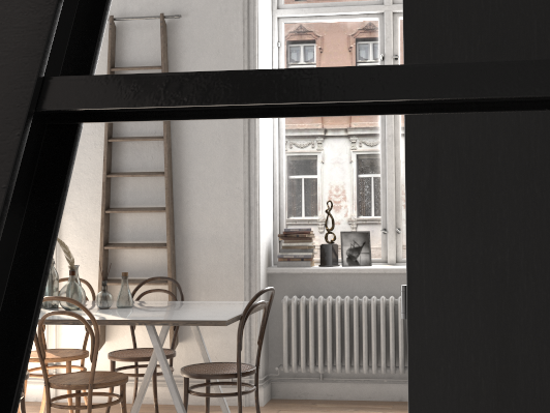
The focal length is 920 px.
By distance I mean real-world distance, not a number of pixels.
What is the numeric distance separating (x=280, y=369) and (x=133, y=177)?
5.70ft

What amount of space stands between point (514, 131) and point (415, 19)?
19cm

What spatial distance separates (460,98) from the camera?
558mm

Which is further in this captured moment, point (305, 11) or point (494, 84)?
point (305, 11)

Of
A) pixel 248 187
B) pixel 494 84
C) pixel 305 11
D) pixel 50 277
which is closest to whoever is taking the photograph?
pixel 494 84

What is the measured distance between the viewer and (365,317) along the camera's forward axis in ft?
21.2

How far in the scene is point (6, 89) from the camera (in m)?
0.61

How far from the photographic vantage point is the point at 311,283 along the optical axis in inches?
264

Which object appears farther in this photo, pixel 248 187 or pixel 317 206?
pixel 317 206

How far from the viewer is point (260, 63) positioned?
6.56 meters

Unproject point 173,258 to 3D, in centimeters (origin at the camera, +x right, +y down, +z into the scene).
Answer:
(-72, 36, 658)

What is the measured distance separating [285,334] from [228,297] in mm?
483

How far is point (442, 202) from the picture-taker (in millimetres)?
1162

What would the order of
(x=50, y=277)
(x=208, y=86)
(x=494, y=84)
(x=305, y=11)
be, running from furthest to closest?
(x=305, y=11) → (x=50, y=277) → (x=208, y=86) → (x=494, y=84)

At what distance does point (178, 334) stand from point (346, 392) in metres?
1.28

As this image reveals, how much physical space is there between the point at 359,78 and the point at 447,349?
2.17 feet

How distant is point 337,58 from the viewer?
6.94 metres

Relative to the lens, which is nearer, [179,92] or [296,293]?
[179,92]

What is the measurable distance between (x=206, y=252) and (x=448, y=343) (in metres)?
5.48

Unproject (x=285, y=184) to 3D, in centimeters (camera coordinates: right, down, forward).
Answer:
(8, -17, 700)

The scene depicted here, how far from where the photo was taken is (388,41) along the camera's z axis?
6.81 m

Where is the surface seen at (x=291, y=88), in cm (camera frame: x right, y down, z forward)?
(1, -8, 58)

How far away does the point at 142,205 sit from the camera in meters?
6.69
